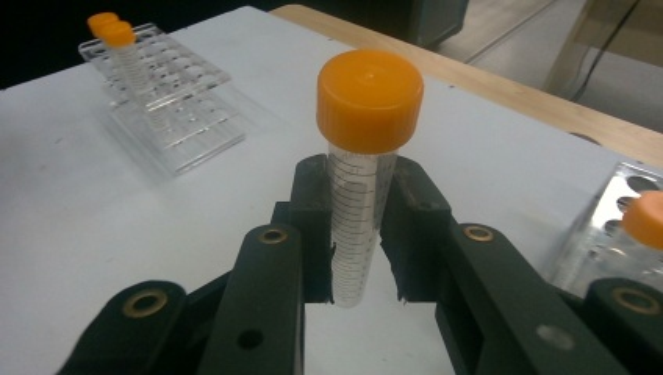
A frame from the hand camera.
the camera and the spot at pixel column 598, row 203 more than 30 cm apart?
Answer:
No.
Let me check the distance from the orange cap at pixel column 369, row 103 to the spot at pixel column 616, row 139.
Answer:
Approx. 44.3 cm.
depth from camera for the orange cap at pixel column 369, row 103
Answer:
Approx. 6.0 cm.
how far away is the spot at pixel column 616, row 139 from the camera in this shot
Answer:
Approx. 37.4 cm.
